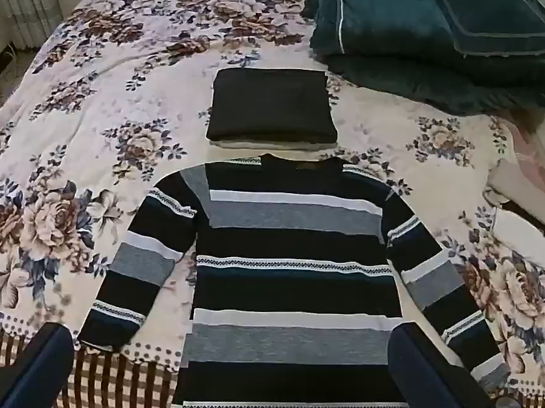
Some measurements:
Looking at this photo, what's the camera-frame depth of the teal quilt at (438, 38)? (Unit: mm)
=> about 842 mm
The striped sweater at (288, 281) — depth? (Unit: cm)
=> about 72.8 cm
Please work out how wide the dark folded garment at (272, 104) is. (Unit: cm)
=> about 28.6 cm
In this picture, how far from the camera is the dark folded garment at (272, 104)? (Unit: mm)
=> about 873 mm
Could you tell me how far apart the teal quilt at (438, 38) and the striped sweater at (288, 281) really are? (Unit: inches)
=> about 30.3 in
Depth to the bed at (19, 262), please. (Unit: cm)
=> about 76.2 cm
